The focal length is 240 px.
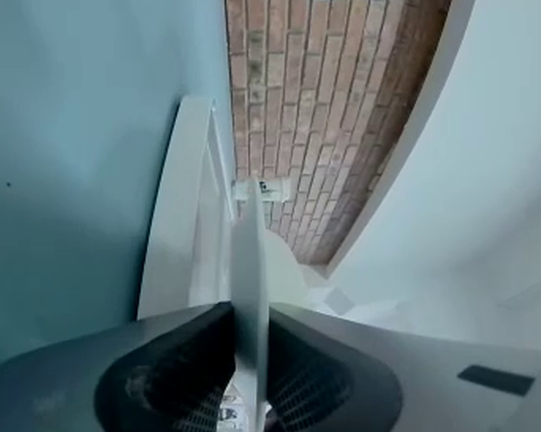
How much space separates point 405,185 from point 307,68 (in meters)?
0.68

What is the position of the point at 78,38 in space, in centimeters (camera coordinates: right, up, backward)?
(-7.0, 6.5, -5.7)

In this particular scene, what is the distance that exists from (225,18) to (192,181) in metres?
0.66

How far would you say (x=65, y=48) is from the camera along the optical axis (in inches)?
2.04

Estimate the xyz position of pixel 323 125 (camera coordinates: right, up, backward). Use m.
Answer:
(0.212, 0.346, -0.885)

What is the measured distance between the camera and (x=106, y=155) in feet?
0.29

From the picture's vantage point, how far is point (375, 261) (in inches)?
66.73

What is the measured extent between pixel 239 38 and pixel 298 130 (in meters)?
0.41

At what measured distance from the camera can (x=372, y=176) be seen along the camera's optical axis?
1146 millimetres

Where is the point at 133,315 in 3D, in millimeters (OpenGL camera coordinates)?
(-73, -57, -114)

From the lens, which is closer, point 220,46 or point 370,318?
point 220,46

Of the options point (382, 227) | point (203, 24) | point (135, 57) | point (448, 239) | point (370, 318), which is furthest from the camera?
point (370, 318)

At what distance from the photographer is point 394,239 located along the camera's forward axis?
56.52 inches

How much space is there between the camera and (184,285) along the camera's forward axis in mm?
118

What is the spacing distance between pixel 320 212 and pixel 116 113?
1318 mm

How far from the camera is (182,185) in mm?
140

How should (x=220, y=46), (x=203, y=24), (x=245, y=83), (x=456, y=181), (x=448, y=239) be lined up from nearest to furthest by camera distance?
1. (x=203, y=24)
2. (x=220, y=46)
3. (x=245, y=83)
4. (x=456, y=181)
5. (x=448, y=239)

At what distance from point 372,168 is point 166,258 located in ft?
3.77

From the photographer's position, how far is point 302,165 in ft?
3.45

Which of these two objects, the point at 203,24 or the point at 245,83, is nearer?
the point at 203,24

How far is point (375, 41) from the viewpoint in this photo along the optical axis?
0.63 meters

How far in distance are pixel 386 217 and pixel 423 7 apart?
950mm

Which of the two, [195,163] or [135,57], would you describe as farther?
[195,163]
